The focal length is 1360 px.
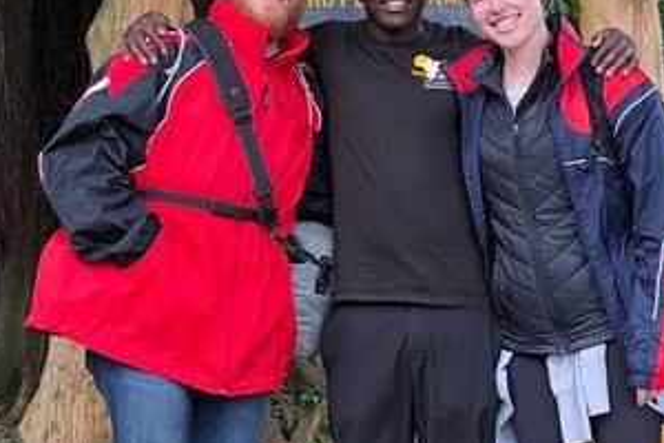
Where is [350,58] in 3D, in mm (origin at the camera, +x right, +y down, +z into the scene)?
(43, -377, 3135)

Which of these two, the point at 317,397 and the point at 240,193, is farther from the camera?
the point at 317,397

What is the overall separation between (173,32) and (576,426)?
1.24m

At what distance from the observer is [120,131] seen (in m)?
2.90

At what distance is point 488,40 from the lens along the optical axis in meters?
3.11

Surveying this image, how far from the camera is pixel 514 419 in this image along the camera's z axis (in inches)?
120

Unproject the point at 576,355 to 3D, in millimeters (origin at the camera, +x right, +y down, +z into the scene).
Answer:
(523, 285, 2926)

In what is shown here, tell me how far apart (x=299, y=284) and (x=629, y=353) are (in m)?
0.75

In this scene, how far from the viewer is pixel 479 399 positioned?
9.89 ft

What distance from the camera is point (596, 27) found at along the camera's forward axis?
3.65m

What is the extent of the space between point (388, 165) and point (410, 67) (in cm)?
25

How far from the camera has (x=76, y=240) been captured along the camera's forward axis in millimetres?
2823

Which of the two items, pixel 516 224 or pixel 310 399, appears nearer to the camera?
pixel 516 224

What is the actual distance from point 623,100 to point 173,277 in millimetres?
1037

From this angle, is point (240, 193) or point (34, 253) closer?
point (240, 193)

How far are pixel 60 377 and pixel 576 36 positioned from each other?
1630 mm

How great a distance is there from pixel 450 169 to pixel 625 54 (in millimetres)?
464

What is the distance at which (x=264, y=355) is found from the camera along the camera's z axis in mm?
2984

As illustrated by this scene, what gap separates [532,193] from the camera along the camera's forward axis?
9.58ft

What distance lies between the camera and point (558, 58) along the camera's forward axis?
2.97 meters

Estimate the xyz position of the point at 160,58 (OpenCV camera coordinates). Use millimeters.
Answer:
(-378, -359, 2994)
